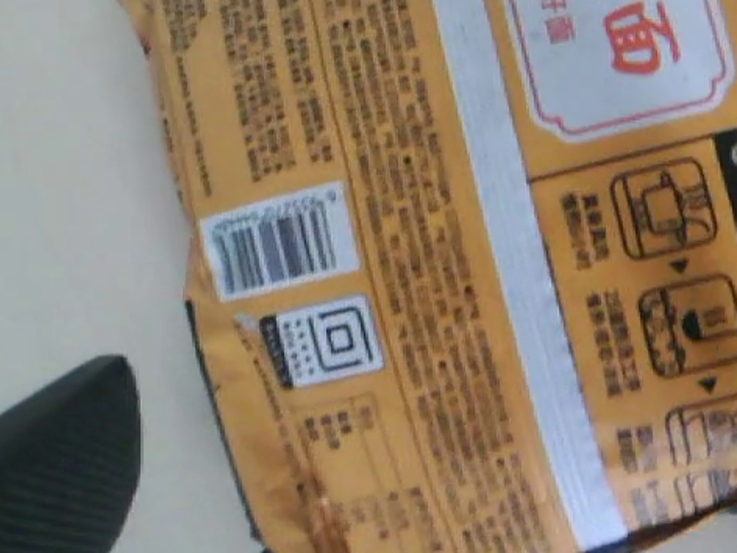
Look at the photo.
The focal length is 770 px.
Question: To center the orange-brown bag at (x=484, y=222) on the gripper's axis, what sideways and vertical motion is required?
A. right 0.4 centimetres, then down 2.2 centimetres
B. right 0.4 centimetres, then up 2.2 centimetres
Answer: B

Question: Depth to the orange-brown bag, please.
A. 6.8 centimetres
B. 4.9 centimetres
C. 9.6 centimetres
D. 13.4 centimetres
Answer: D

